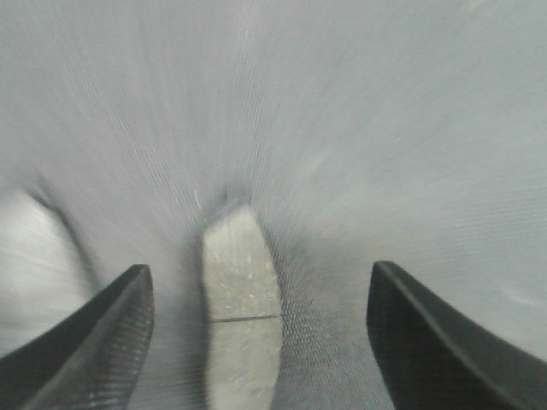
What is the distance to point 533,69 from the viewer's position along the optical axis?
9.05 inches

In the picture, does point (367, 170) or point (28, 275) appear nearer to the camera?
point (28, 275)

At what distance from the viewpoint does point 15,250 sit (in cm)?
18.5

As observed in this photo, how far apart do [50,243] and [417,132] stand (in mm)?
185

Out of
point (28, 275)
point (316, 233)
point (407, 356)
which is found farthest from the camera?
point (316, 233)

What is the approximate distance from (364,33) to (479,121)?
77mm

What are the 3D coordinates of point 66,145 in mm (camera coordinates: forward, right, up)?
(196, -91, 19)

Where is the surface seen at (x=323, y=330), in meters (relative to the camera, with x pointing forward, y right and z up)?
(0.215, 0.031, -0.074)

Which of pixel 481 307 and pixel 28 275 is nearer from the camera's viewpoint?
pixel 28 275

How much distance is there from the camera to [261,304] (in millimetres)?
207

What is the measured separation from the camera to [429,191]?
22.2cm

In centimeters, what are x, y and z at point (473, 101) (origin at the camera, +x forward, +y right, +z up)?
(22.5, 11.1, 4.5)

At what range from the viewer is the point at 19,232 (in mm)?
187

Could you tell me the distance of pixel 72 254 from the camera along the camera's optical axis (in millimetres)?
191

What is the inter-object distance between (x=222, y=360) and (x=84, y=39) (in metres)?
0.162

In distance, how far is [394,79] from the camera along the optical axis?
0.219 meters

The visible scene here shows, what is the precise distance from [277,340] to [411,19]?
0.175 meters

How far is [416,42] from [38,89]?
7.33 inches

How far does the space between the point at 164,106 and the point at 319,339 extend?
139mm

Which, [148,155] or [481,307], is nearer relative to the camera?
[148,155]

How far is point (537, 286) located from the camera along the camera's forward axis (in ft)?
0.760

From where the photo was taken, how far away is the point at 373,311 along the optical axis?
0.383 ft

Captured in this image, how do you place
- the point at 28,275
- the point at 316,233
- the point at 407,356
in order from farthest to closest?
the point at 316,233 → the point at 28,275 → the point at 407,356
